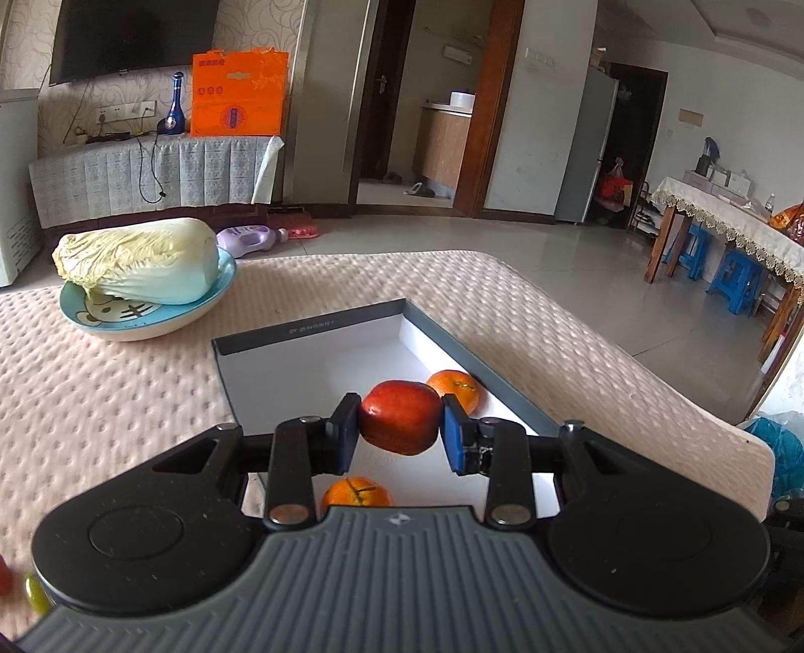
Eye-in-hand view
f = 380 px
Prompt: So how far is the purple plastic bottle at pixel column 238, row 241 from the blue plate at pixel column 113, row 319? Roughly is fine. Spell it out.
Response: One thousand two hundred ninety-five millimetres

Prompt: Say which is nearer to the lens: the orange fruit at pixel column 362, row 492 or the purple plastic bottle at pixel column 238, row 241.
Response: The orange fruit

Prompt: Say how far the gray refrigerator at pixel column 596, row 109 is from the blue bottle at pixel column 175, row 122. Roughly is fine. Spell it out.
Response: Three thousand two hundred twenty-two millimetres

